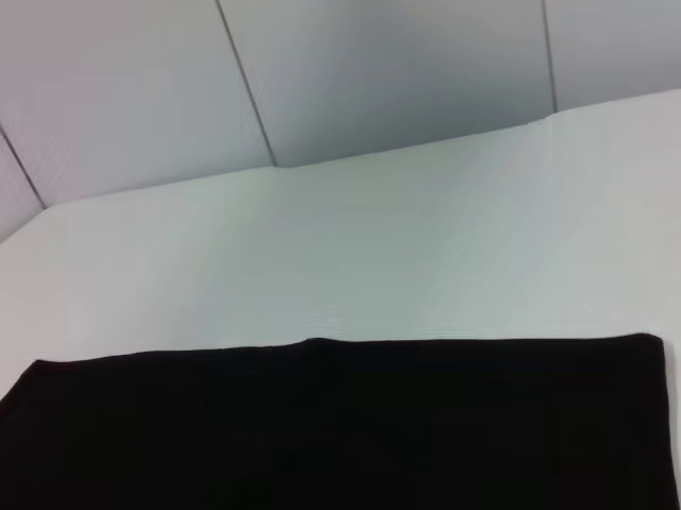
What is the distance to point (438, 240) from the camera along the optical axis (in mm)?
608

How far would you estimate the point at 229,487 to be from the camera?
407 millimetres

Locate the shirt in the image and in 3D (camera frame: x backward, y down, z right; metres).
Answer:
(341, 426), at (-0.425, 0.111, -0.004)

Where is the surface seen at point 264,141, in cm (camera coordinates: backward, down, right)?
(-90.9, -16.4, -11.6)

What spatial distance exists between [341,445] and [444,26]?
0.55m

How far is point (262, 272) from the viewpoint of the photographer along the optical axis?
649 mm

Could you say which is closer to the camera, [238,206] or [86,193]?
[238,206]

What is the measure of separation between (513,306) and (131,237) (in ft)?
1.75

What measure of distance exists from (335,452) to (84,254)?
0.55 meters

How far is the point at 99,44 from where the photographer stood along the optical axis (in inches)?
34.32

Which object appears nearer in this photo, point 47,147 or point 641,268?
point 641,268

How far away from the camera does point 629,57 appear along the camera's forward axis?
2.496 ft

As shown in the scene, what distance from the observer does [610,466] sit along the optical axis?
34.5 cm

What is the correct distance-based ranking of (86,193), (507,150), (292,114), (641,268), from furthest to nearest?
(86,193) > (292,114) > (507,150) > (641,268)

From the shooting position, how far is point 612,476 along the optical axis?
340mm

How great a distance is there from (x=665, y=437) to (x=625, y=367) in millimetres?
60

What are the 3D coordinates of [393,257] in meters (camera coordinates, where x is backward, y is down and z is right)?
(-0.604, 0.000, 0.043)

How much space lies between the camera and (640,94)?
78.0 cm
